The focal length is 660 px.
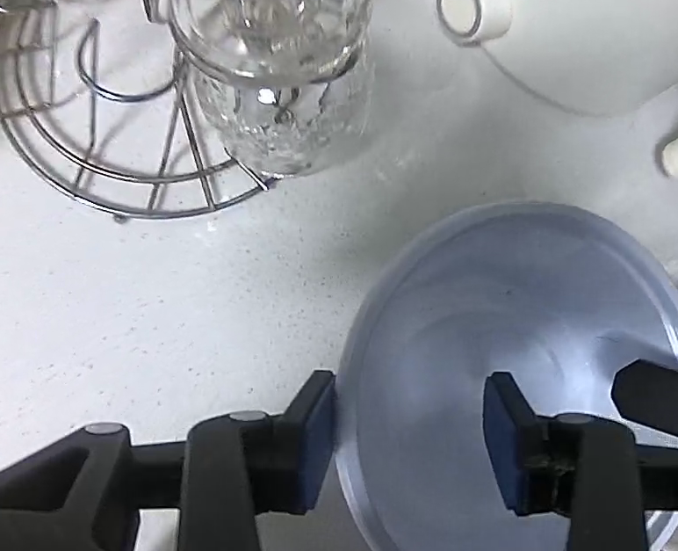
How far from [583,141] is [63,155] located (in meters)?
0.277

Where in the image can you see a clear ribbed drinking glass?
[276, 70]

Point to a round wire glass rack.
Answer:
(109, 123)

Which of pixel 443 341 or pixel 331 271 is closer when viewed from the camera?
pixel 443 341

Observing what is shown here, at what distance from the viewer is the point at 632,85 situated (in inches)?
12.63

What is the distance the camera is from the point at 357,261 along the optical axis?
0.298m

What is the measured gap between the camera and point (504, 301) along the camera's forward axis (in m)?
0.195

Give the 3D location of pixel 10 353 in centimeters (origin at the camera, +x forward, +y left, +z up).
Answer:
(24.4, 13.4, -3.3)

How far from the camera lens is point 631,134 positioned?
0.369m

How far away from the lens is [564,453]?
0.352 ft

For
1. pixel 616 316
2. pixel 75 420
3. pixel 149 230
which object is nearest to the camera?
pixel 616 316

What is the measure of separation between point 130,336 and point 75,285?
31 mm

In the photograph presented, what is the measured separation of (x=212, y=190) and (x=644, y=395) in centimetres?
19.5

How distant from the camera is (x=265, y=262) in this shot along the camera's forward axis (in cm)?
28.5

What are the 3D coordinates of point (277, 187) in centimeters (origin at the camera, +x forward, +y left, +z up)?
(29.5, 2.8, 3.9)

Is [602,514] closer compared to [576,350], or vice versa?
[602,514]

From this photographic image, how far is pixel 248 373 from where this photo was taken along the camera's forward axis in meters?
0.272

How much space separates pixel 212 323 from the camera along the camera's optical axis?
0.893 feet

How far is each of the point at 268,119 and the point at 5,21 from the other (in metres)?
0.157
